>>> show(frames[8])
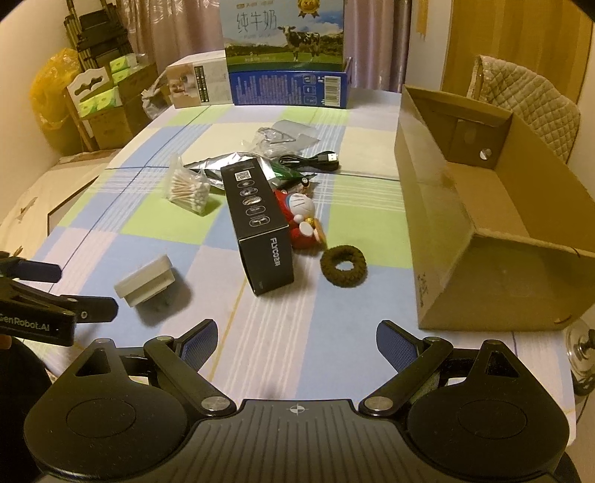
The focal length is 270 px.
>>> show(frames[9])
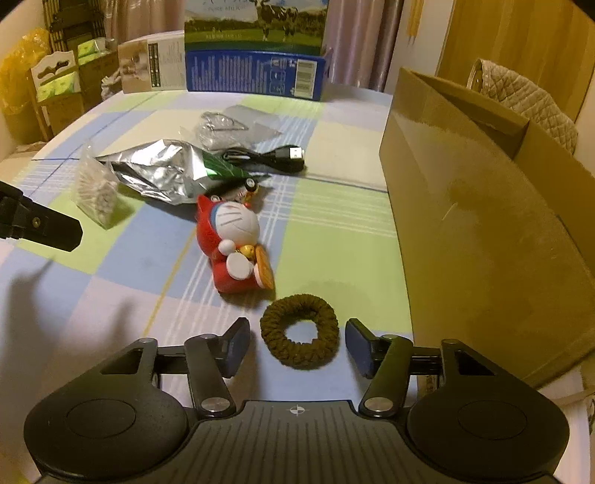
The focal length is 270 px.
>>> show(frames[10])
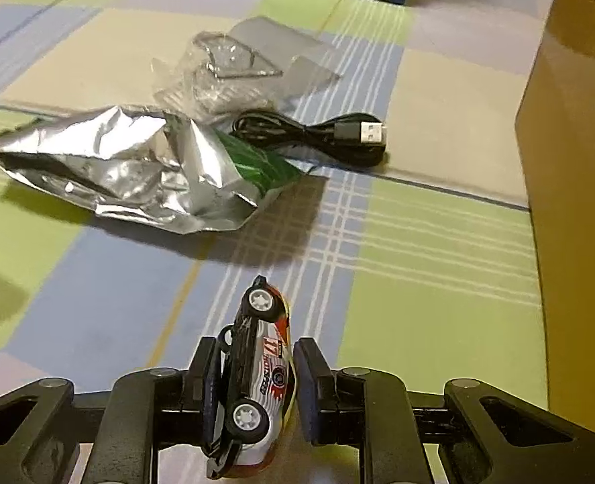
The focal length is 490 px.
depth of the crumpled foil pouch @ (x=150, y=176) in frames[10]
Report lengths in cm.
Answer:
24.4
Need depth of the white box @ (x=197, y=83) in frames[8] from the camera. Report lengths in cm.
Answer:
57.6
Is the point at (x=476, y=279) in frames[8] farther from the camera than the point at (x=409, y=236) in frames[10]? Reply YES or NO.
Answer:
NO
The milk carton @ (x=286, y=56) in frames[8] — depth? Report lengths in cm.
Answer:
49.1
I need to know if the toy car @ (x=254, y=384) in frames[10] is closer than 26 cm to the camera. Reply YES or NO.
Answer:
YES
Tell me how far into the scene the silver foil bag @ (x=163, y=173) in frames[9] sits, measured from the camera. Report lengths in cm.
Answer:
23.4
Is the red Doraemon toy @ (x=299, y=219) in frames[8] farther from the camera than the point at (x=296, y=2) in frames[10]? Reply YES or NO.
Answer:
NO
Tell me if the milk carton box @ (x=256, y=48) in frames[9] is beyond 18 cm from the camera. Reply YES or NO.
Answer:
YES
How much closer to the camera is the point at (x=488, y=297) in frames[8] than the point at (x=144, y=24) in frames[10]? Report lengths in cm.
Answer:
22.2
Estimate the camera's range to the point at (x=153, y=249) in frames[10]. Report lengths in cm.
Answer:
24.5
